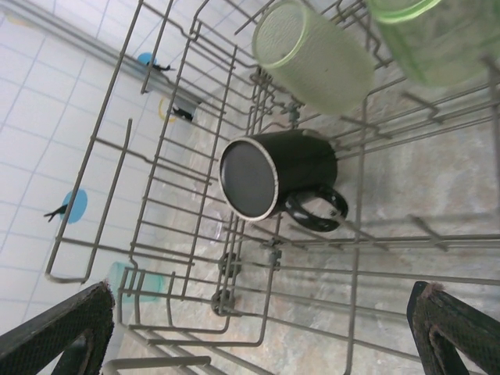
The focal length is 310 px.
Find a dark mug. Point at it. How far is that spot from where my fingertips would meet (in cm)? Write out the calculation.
Where the fingertips would meet: at (259, 299), depth ≈ 9.5 cm
Dark mug: at (271, 172), depth ≈ 26.3 cm
Ahead = object depth - fingertip depth = 26.3 - 9.5 = 16.8 cm
Right of the fingertips ≈ 1.4 cm
Down from the fingertips ≈ -4.8 cm
Total distance = sqrt(ahead^2 + right^2 + down^2) = sqrt(16.8^2 + 1.4^2 + (-4.8)^2) = 17.5 cm
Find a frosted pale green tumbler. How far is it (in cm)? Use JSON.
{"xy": [308, 54], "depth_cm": 24.5}
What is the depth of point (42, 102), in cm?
68.1
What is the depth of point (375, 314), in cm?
27.2
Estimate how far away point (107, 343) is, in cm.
9.2
